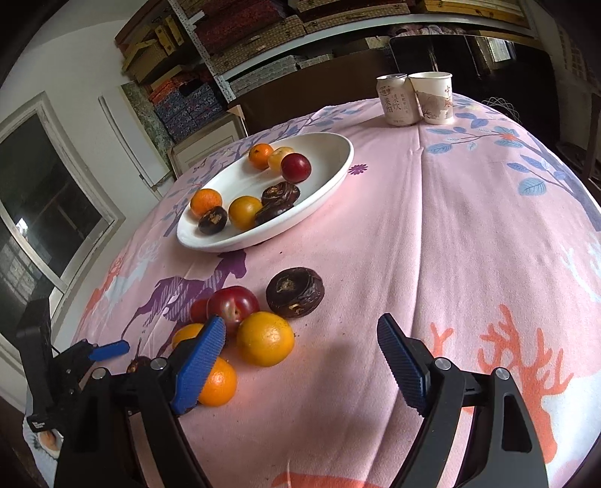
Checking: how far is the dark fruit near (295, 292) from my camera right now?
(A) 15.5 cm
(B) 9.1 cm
A
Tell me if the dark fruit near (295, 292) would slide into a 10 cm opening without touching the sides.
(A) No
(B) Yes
B
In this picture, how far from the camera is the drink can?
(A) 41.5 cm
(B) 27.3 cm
B
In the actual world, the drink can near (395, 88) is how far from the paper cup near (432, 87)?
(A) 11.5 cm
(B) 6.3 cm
B
